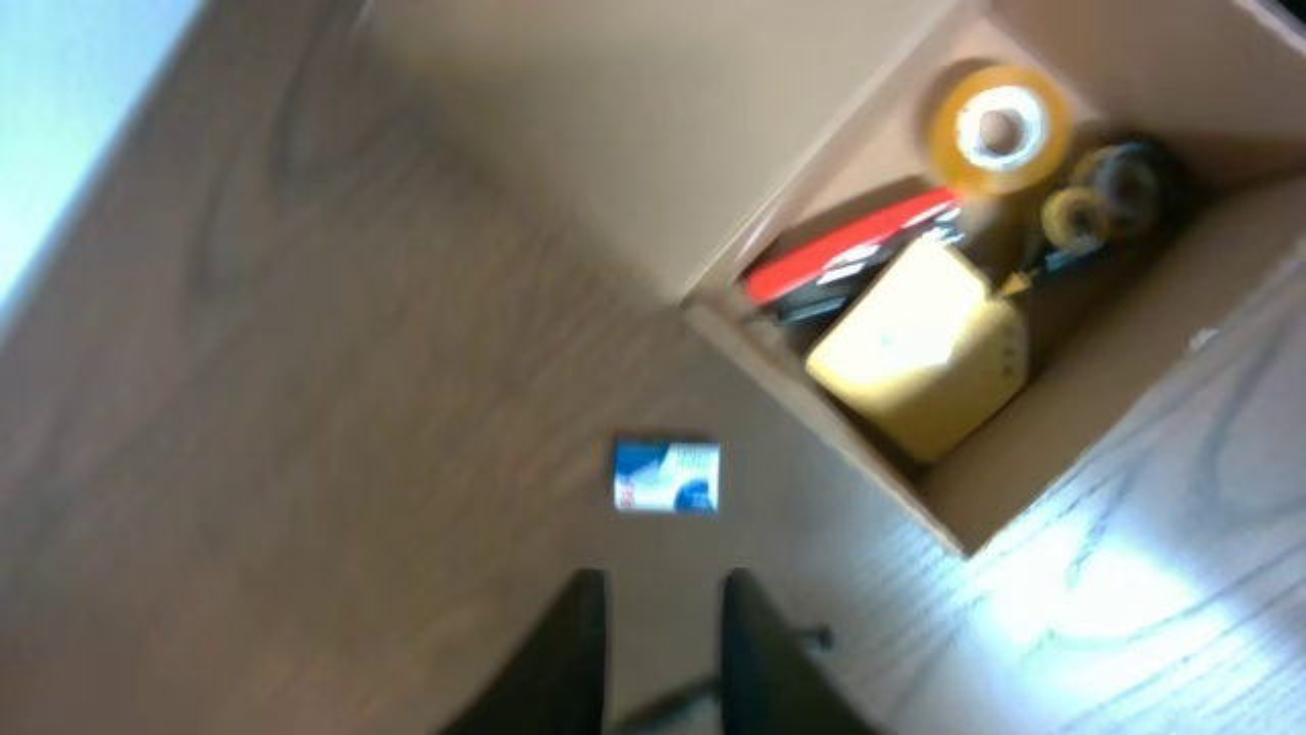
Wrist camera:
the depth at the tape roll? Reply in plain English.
Looks like 30.0 cm.
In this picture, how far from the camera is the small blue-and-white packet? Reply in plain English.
Somewhere near 33.4 cm.
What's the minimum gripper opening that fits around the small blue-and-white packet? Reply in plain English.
5.4 cm wide.
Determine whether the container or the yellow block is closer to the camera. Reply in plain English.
The container, it seems.
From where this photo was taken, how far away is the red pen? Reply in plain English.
Estimated at 30.5 cm.
